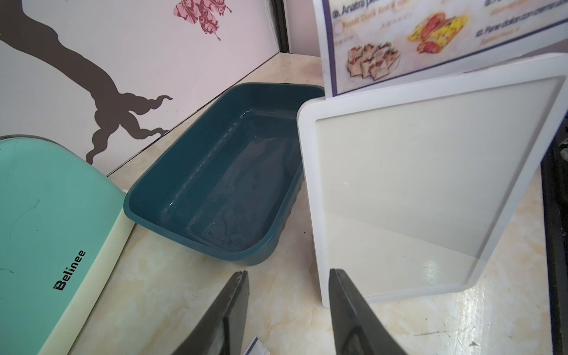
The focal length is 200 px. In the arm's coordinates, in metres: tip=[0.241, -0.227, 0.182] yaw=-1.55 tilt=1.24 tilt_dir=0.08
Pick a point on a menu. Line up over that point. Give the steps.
Menu: pixel (389, 40)
Going straight down, the gripper lands at: (313, 333)
Offset right in the image ≈ 0.067 m
Offset up in the image ≈ 0.090 m
Image right, in the arm's axes = (cos(yaw), sin(yaw)) = (cos(-1.55), sin(-1.55)) = (0.021, -1.000)
Image up, in the arm's axes = (-sin(yaw), cos(yaw)) = (1.000, 0.021)
Move = offset right × image right + offset up × image up = 0.067 × (0.021, -1.000) + 0.090 × (1.000, 0.021) = (0.091, -0.065) m
New position = tip + move = (0.241, -0.227) + (0.091, -0.065) = (0.332, -0.292) m
Distance to move = √(0.091² + (-0.065)²) = 0.112 m
Already lined up (within 0.02 m)? 0.112 ≥ 0.02, so no
